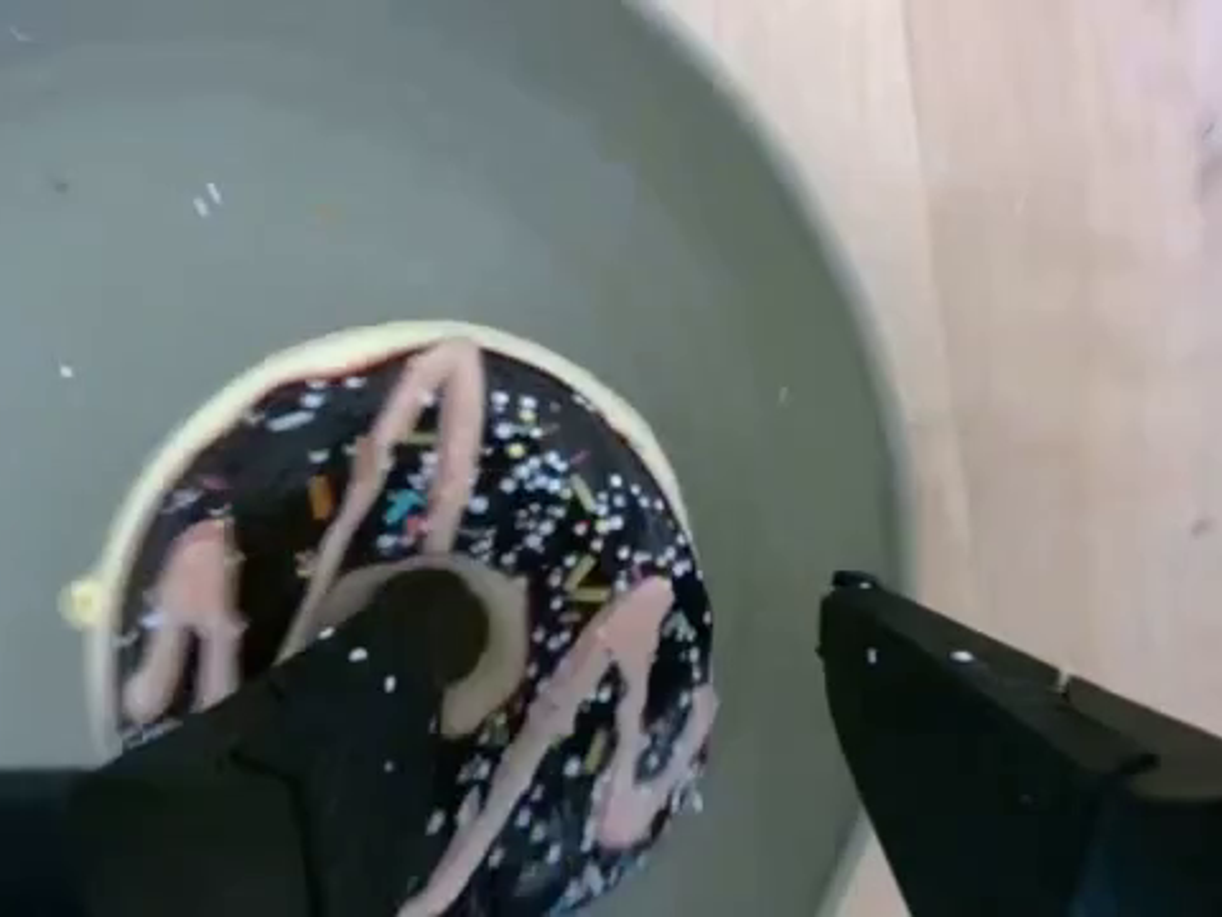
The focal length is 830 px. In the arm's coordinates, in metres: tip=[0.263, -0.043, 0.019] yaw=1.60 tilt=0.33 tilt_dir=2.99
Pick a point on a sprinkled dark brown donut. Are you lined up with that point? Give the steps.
Sprinkled dark brown donut: pixel (423, 587)
Spot straight below the gripper: (633, 601)
Offset right in the picture ~ -0.027 m
Offset up in the picture ~ 0.005 m
Picture right, in the arm's axes = (cos(yaw), sin(yaw)) = (cos(1.60), sin(1.60)) = (-0.029, 1.000)
Picture up, in the arm's axes = (-sin(yaw), cos(yaw)) = (-1.000, -0.029)
Move = offset right * picture right + offset up * picture up = -0.027 * (-0.029, 1.000) + 0.005 * (-1.000, -0.029) = (-0.004, -0.027) m
Target = tip + move = (0.263, -0.043) + (-0.004, -0.027) = (0.259, -0.070) m
Distance to move = sqrt((-0.004)**2 + (-0.027)**2) = 0.027 m
Lined up (within 0.02 m)? 0.027 >= 0.02, so no
